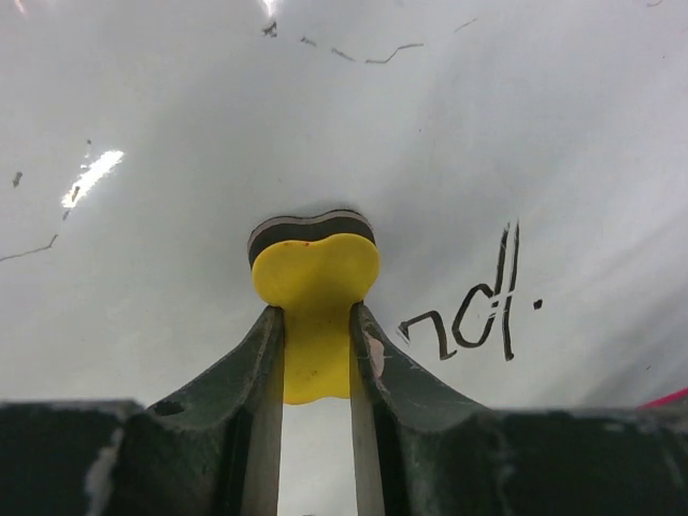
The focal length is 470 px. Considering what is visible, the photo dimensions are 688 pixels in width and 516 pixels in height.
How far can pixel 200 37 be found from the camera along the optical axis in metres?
0.111

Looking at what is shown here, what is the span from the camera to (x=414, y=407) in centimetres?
7.3

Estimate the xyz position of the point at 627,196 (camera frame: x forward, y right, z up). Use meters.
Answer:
(0.183, 0.109, 0.024)

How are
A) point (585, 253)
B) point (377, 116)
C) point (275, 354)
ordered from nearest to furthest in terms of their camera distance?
point (275, 354), point (377, 116), point (585, 253)

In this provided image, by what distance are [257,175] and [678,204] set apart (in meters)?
0.172

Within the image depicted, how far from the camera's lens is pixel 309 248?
13.5 centimetres

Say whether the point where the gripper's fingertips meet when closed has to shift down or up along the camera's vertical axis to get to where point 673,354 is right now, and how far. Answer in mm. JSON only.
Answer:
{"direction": "down", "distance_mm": 33}

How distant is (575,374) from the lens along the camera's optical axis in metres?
0.240

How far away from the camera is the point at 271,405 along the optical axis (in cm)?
10.0

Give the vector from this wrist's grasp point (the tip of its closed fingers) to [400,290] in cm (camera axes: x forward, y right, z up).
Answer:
(2.5, 2.9, 0.7)

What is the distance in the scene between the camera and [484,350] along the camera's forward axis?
0.684 ft

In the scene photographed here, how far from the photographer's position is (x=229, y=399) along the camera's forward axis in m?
0.077

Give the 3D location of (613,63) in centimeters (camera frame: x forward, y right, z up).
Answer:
(15.1, 8.5, 6.2)

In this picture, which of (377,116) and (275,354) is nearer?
(275,354)

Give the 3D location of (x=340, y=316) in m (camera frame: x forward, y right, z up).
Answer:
(0.145, -0.001, -0.018)

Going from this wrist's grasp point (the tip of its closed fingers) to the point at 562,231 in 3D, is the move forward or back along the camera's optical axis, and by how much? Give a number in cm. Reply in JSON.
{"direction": "forward", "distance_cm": 3.4}

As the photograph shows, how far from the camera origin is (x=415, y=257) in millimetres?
168

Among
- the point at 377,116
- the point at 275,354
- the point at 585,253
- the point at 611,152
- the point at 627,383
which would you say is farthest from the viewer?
the point at 627,383

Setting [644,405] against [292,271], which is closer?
[292,271]

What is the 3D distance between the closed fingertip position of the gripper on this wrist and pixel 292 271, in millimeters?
21

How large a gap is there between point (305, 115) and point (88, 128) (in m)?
0.057

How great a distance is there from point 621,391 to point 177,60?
276mm

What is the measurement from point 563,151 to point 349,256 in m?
0.086

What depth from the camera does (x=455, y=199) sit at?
160 mm

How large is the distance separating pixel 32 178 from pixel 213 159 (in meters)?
0.048

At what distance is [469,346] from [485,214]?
0.065m

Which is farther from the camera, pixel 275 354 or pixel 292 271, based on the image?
pixel 292 271
